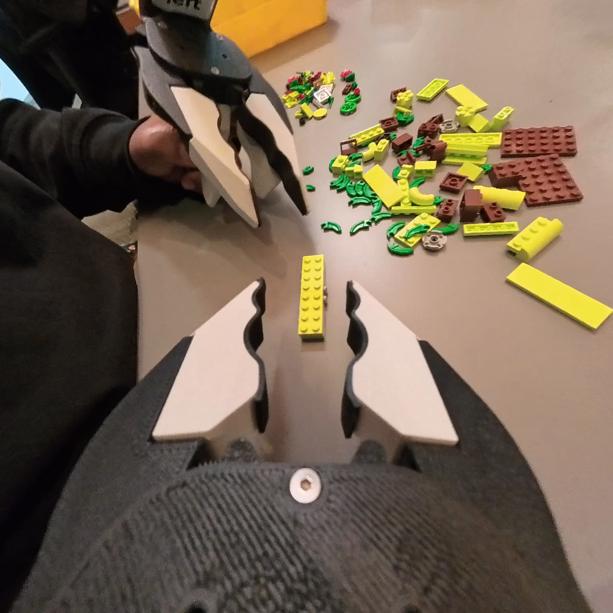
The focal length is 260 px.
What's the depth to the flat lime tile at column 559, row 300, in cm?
The range from the camera to the flat lime tile at column 559, row 300 is 15.0 cm.
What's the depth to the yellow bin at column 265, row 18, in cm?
The range from the camera to the yellow bin at column 265, row 18 is 40.1 cm.
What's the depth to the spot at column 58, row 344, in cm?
The range from the camera to the spot at column 58, row 344 is 17.6 cm.
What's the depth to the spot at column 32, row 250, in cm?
The range from the camera to the spot at column 32, row 250 is 19.9 cm.
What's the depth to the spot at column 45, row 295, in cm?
The range from the camera to the spot at column 45, row 295 is 18.8 cm.
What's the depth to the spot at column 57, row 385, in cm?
The range from the camera to the spot at column 57, row 385 is 16.3 cm.
